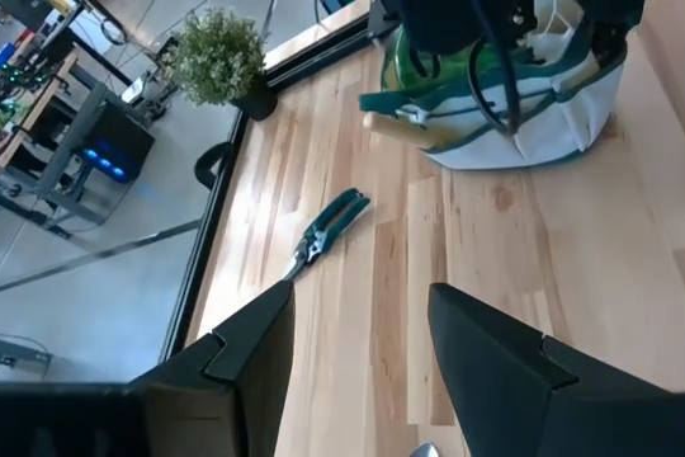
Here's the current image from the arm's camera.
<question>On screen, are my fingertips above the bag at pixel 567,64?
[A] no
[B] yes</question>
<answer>[A]</answer>
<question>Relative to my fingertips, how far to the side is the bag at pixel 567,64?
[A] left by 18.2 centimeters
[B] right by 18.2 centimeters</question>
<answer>[B]</answer>
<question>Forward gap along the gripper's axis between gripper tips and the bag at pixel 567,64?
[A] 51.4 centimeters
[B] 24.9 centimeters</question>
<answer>[B]</answer>
